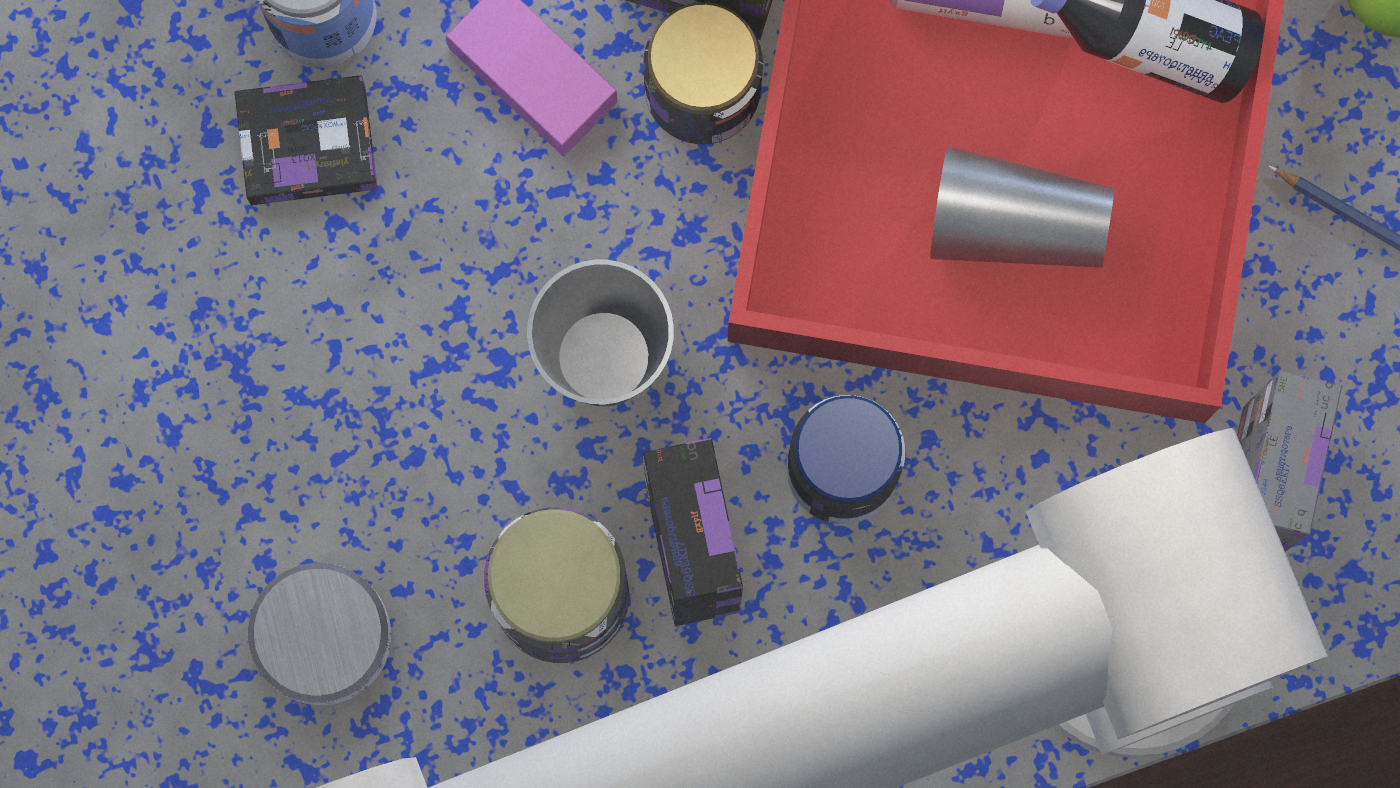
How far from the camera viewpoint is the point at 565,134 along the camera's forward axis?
2475 millimetres

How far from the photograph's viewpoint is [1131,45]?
241.5cm

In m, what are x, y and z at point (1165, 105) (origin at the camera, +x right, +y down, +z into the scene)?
(0.291, -0.180, 2.514)

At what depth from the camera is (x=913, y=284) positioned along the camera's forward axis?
2497 millimetres

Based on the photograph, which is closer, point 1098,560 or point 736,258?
point 1098,560

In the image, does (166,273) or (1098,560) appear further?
(166,273)

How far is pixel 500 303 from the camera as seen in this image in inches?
98.35

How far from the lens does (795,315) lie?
98.21 inches

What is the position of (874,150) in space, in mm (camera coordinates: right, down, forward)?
(109, -152, 2509)

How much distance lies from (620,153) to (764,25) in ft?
0.397

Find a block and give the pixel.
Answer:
[532, 70]

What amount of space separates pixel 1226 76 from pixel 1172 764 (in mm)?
906

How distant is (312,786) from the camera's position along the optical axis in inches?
96.69

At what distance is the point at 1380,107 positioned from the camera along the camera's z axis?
8.258 ft

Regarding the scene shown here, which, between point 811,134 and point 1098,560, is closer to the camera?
point 1098,560

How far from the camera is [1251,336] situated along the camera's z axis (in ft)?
8.191

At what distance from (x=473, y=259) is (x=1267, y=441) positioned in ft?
1.682

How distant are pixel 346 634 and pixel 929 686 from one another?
2.042ft

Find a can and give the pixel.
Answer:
[319, 634]
